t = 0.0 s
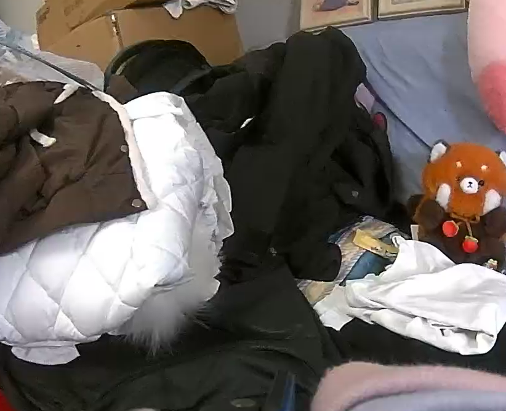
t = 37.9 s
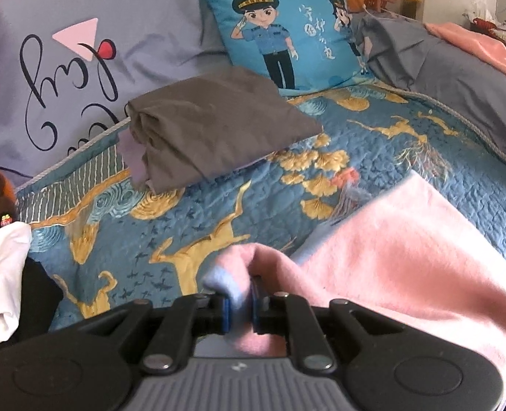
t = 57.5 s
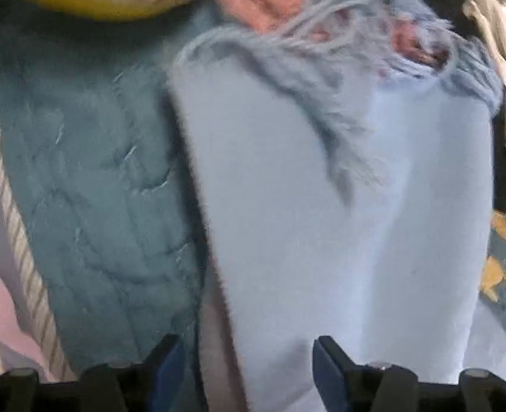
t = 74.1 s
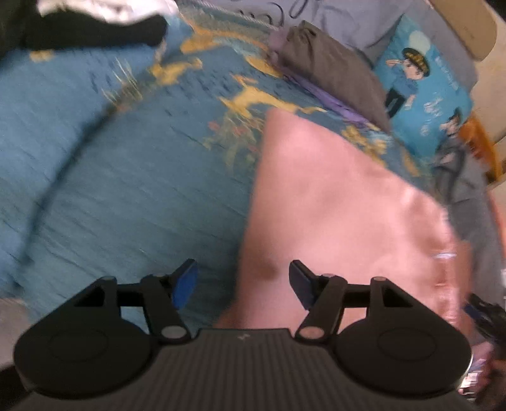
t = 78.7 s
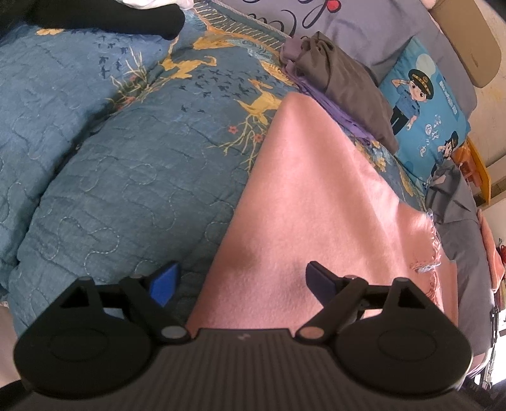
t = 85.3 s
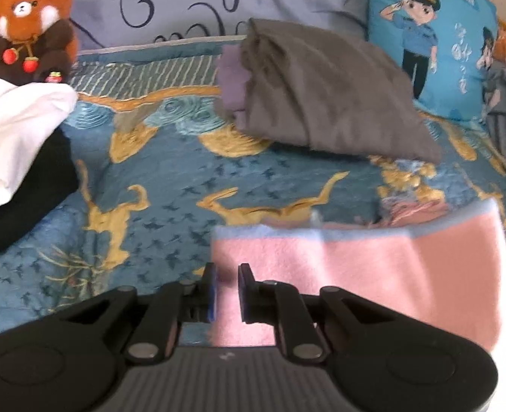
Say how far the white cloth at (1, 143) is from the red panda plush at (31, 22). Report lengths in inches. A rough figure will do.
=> Close to 8 in.
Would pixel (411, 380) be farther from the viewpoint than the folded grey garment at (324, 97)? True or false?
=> false
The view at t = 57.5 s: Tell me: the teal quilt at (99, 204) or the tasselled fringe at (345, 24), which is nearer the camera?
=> Going with the teal quilt.
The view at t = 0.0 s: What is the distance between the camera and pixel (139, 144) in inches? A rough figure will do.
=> The camera is 22 in from pixel (139, 144).
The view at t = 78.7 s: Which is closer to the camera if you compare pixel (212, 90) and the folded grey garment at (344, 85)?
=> Pixel (212, 90) is closer to the camera.
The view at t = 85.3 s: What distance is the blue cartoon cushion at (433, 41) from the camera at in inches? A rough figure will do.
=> Around 15 in.
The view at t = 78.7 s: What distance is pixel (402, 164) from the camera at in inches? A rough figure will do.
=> The camera is 23 in from pixel (402, 164).
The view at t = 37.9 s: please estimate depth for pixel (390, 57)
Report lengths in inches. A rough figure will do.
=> It's about 23 in away.
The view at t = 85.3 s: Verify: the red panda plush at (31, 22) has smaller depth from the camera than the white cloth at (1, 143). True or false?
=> false
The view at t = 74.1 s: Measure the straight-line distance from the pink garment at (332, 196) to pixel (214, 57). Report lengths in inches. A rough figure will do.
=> I'd say 12 in.
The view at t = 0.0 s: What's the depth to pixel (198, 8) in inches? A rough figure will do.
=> About 38 in.
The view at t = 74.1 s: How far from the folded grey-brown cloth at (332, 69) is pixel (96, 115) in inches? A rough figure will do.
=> They're about 14 in apart.
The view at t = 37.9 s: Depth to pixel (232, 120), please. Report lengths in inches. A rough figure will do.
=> The depth is 14 in.
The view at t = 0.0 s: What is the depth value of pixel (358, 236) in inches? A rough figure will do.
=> Approximately 27 in.
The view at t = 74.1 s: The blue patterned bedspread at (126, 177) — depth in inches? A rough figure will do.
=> Its depth is about 8 in.
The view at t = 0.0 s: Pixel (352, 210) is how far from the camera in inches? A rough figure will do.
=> Close to 30 in.
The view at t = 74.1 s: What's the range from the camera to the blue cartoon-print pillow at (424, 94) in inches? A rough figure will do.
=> 18 in, roughly.
